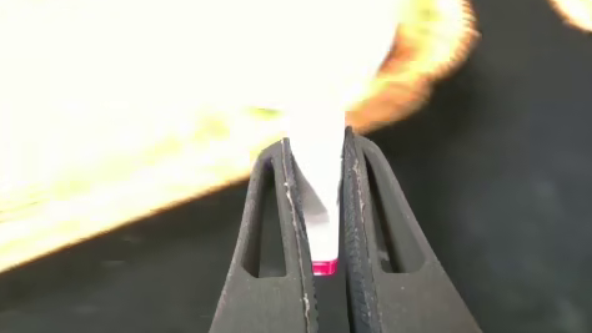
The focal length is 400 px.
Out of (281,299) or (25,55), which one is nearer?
(281,299)

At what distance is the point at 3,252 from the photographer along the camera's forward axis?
0.634 ft

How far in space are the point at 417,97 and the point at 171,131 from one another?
0.139 meters

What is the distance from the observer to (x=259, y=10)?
9.54 inches

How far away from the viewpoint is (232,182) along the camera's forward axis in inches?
9.29

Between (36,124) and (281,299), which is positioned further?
(36,124)

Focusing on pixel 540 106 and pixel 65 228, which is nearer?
pixel 65 228

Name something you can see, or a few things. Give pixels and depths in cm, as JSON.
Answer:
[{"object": "white marker", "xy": [317, 210], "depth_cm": 12.6}]

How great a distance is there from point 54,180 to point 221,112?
0.357ft

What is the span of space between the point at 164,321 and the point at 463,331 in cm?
19.1

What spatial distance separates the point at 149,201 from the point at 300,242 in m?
0.139

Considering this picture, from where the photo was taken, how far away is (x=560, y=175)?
0.732 feet

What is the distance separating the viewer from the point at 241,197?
23.4 centimetres

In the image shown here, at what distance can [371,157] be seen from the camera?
11.9 centimetres

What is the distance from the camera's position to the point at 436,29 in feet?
0.568

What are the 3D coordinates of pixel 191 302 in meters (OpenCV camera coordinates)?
(-0.059, 0.077, 0.227)

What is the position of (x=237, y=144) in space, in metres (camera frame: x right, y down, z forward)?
(-0.025, -0.010, 0.170)

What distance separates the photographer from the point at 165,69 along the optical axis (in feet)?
0.794
